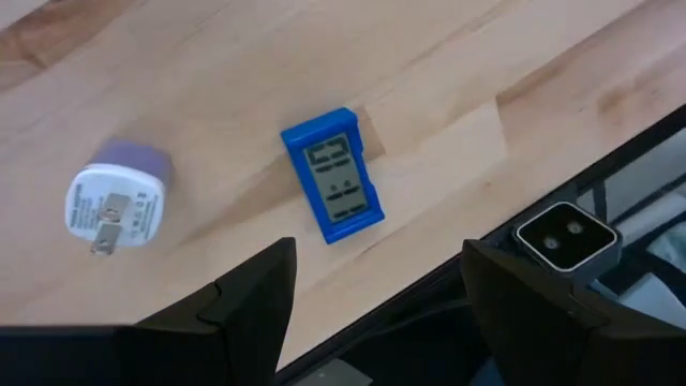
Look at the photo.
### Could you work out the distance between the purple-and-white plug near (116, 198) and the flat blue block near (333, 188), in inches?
3.5 in

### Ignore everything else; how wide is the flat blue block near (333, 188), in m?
0.032 m

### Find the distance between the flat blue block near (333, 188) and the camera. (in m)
0.170 m

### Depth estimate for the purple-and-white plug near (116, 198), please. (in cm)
11.9 cm

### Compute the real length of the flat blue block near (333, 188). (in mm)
61 mm

